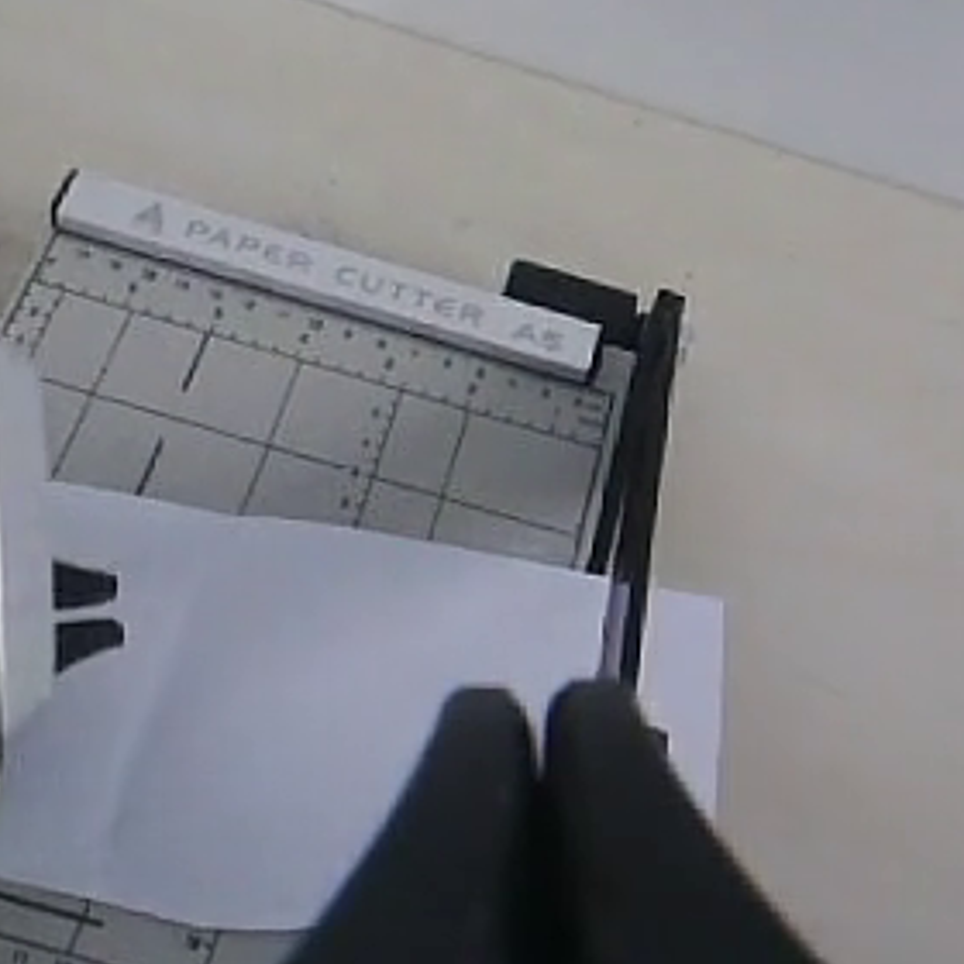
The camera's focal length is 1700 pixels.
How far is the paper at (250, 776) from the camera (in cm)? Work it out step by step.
Actual size: about 10.5 cm
Opposite edges: (221, 922), (301, 524)
Apparent size = sqrt((301 - 221)^2 + (922 - 524)^2) = 406 px
Depth = focal length * actual size / apparent size = 1700 * 10.5 / 406 = 44.0 cm
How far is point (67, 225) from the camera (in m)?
0.50
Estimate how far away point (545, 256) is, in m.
0.58
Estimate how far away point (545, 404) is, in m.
0.50
